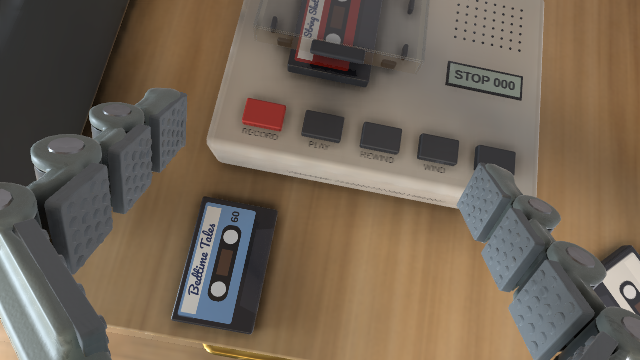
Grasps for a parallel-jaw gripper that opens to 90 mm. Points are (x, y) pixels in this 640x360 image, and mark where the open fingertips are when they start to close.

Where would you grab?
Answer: [[176, 253], [279, 272]]

